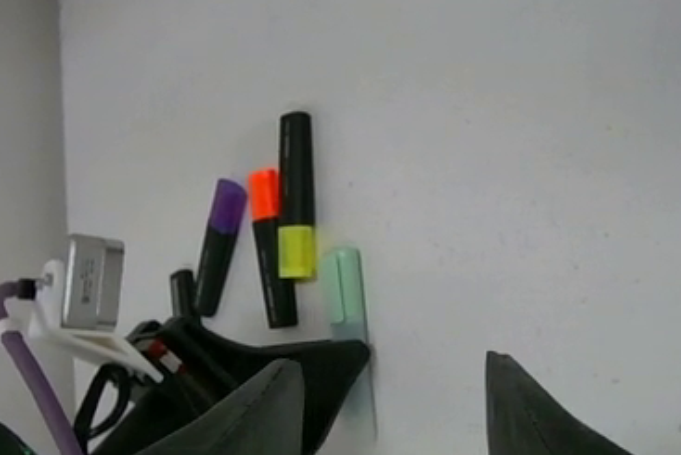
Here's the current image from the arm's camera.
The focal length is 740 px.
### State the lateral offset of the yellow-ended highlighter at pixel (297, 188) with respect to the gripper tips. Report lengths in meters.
Left: 0.069 m

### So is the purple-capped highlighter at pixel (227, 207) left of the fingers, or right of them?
Left

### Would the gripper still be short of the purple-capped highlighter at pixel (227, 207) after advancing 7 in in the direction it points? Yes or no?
Yes

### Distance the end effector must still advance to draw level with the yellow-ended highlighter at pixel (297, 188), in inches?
About 10.0 in

